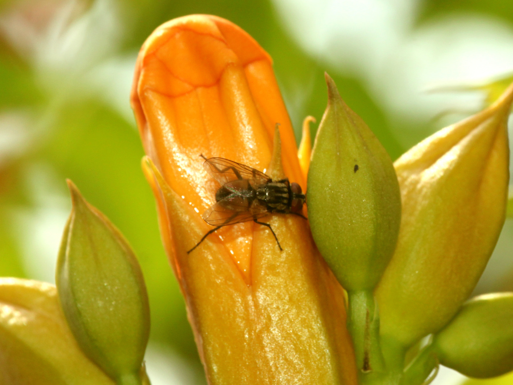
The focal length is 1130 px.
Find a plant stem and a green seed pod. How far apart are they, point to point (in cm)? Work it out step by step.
Plant stem: at (365, 331), depth ≈ 9.1 cm
Green seed pod: at (351, 197), depth ≈ 8.9 cm
Difference in the image plane ≈ 1.1 cm
Depth difference = 9.1 − 8.9 = 0.2 cm
Total distance = √(difference in the image plane² + depth difference²) = √(1.1² + 0.2²) = 1.1 cm
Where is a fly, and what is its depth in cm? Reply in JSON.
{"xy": [249, 196], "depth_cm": 9.6}
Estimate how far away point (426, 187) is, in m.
0.09
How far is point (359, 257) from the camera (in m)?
0.09
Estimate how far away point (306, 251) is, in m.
0.09
